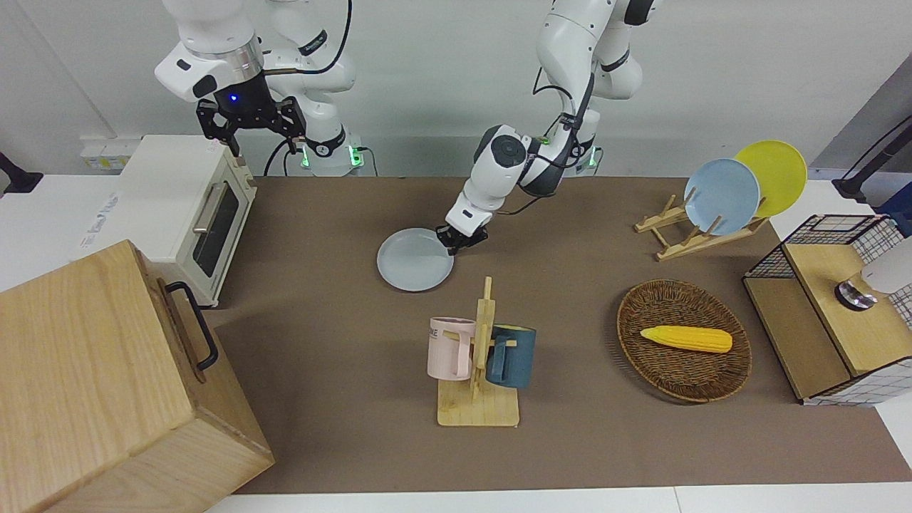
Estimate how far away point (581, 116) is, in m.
0.858
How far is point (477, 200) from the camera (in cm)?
86.8
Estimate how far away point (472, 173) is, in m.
0.850
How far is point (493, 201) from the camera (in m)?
0.870
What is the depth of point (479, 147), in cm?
87.0
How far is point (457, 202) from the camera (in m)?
0.892
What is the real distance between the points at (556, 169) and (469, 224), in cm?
20.9
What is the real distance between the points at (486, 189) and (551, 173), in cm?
14.6
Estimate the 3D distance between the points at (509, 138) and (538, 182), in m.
0.120
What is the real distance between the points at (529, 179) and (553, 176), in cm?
4.8
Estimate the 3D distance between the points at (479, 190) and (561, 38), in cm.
31.4
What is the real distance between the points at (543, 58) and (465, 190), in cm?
29.2
